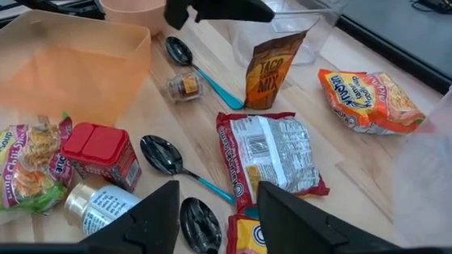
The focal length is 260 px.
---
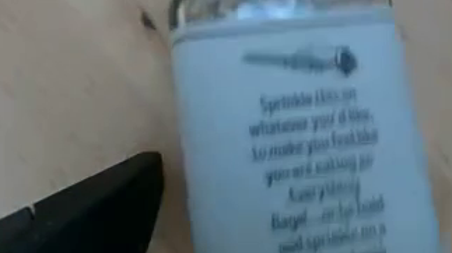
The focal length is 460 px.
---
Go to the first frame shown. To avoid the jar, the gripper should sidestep right.
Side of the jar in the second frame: right.
